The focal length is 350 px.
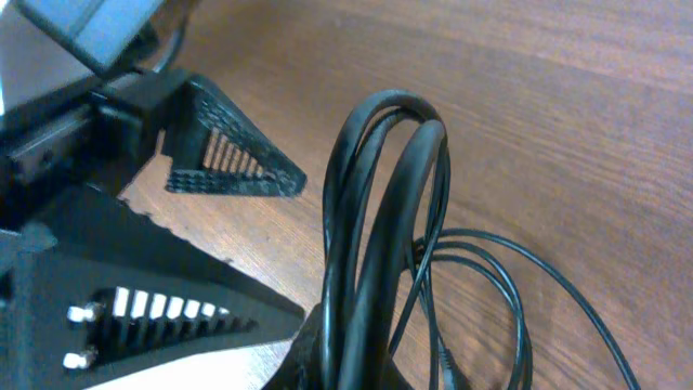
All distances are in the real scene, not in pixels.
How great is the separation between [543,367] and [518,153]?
0.577ft

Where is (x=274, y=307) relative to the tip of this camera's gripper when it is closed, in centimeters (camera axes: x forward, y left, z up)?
(1.6, 2.2, -0.1)

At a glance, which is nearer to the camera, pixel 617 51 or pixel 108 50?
pixel 108 50

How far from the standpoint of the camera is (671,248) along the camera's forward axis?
0.247 meters

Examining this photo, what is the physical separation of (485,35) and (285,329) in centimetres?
39.6

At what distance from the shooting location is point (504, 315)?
0.873 feet

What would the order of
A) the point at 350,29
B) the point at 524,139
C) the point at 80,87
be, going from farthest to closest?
1. the point at 350,29
2. the point at 524,139
3. the point at 80,87

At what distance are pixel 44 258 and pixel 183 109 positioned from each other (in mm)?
116

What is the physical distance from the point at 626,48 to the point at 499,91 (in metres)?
0.115

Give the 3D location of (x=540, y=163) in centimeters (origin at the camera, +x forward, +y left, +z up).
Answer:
(30.6, -17.3, 2.7)

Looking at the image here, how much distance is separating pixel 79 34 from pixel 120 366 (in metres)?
0.096

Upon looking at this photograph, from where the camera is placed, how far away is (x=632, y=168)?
278 mm

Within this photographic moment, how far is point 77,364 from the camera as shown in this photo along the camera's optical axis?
0.096 meters

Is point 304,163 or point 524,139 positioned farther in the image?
point 304,163

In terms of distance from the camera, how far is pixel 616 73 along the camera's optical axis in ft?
1.040

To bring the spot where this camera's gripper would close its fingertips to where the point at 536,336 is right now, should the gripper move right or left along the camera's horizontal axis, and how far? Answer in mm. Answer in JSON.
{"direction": "right", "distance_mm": 141}

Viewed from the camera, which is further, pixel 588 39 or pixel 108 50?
pixel 588 39

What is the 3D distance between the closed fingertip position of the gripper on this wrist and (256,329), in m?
0.035

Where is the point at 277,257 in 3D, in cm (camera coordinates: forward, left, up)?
(36.2, 6.8, -6.5)

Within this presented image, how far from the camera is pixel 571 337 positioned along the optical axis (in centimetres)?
24.5

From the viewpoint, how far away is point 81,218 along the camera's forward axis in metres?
0.084

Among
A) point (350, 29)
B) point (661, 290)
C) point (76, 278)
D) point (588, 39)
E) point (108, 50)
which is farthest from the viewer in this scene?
point (350, 29)

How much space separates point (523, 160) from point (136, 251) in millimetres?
313

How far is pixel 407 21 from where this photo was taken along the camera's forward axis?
0.447 m

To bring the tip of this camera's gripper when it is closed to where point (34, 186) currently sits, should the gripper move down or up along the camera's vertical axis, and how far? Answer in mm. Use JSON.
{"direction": "up", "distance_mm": 37}

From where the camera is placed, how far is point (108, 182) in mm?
133

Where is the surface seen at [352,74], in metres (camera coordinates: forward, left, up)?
(0.439, -0.011, 0.150)
